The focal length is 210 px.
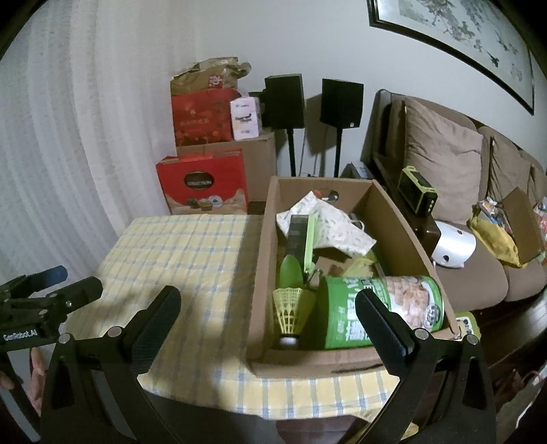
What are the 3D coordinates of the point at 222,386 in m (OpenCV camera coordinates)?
(-0.056, 0.197, 0.199)

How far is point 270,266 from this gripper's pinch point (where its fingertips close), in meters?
0.13

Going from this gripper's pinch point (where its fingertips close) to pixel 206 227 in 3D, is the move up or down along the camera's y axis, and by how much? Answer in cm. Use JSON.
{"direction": "up", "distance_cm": 3.4}

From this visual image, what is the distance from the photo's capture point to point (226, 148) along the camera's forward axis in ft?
2.36

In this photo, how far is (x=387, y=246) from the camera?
0.34 meters

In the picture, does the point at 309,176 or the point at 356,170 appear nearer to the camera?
the point at 356,170

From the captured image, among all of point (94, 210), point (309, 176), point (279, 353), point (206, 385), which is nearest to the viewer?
point (279, 353)

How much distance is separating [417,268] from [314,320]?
0.16m

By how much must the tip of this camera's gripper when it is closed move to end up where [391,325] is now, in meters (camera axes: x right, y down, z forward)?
(0.049, 0.004, -0.061)

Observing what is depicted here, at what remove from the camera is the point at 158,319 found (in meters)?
0.08

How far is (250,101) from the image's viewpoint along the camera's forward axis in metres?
0.66

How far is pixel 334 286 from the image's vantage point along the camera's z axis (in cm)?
20.0

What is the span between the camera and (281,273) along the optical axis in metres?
0.31

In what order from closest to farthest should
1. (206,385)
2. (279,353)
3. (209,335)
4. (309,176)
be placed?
(279,353) → (206,385) → (209,335) → (309,176)

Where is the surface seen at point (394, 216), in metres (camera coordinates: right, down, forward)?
(0.218, -0.018, 0.316)

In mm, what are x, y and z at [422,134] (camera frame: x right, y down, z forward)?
(652, -388, 648)

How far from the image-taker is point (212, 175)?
0.69 meters

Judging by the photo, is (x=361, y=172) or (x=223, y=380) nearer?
(x=223, y=380)

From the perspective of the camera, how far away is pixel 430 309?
16.0 centimetres

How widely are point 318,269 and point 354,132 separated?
3.094ft

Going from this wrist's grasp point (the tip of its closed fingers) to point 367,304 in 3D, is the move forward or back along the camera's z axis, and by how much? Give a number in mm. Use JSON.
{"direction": "back", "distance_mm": 40}

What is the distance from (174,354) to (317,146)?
1109mm

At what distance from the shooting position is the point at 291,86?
25.36 inches

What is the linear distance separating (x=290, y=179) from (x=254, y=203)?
440 millimetres

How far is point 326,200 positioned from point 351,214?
6.7cm

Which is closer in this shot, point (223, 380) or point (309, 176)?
point (223, 380)

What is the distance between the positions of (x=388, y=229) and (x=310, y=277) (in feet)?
0.55
